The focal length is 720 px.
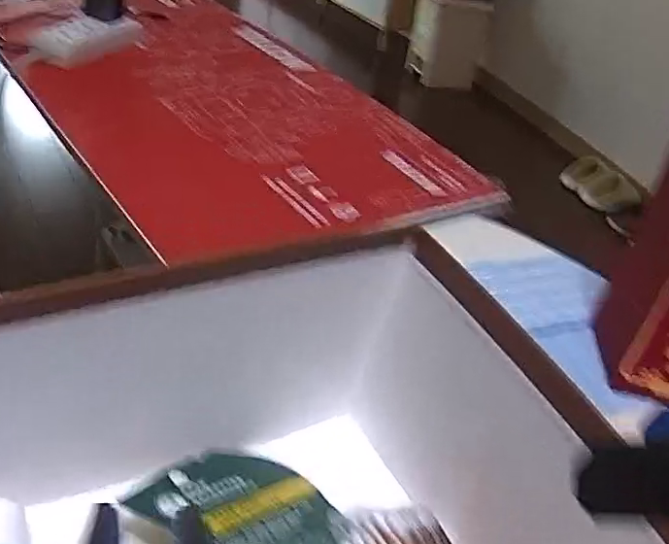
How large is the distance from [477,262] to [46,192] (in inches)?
60.27

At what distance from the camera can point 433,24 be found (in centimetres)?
277.4

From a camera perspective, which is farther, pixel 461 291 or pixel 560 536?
pixel 461 291

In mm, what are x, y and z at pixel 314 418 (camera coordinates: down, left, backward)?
(69, 9, -344)

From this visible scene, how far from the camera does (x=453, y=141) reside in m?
2.539

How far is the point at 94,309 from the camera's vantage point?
0.232 metres

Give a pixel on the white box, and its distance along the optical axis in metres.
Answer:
[70, 407], 0.251 metres

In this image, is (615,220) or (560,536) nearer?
(560,536)

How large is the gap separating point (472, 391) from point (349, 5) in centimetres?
321.5

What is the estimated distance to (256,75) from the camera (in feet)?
3.054

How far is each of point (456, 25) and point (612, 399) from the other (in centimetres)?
261.6

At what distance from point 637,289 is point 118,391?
12.58 inches

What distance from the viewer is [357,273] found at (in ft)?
0.960

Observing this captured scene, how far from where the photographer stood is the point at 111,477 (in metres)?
0.288

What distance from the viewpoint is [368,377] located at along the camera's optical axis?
33.9 centimetres

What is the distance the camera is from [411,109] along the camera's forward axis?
269.6 centimetres

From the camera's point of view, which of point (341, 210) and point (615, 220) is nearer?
point (341, 210)

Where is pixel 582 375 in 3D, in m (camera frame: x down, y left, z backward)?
(0.060, -0.158, -0.435)
